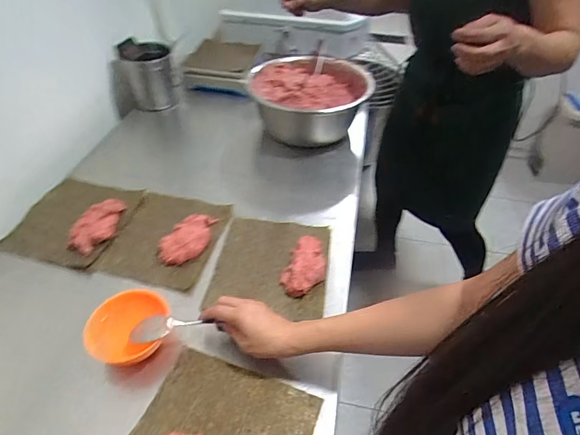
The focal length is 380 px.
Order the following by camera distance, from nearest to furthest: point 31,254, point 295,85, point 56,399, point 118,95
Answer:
1. point 56,399
2. point 31,254
3. point 295,85
4. point 118,95

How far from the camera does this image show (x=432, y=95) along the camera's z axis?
1054 mm

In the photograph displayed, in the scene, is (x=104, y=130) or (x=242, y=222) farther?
(x=104, y=130)

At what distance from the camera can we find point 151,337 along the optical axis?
0.501 m

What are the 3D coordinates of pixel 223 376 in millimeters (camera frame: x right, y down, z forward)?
(-88, 211, 510)

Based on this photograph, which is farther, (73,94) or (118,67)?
(73,94)

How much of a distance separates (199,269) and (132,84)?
0.595 meters

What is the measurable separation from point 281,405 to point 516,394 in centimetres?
35.4

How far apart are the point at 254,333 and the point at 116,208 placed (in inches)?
15.71

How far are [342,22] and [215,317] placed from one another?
44.64 inches

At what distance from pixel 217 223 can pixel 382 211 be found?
933 mm

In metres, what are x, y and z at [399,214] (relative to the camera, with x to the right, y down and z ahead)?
(0.430, -0.012, 1.512)

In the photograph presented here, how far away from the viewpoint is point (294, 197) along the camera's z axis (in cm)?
79.5

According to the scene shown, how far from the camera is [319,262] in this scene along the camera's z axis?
62.3cm

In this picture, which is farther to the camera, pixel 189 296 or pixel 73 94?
pixel 73 94

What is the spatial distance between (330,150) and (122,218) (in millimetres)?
477

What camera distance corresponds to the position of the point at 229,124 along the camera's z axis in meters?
1.074

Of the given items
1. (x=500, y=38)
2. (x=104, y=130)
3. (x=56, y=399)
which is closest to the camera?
(x=56, y=399)

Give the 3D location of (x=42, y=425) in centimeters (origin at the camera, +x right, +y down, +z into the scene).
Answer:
(-29.7, 24.9, 46.1)

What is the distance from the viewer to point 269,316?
0.504 metres

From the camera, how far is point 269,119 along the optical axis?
83.4 cm

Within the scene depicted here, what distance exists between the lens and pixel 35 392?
48.9 centimetres

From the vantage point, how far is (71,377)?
20.14 inches
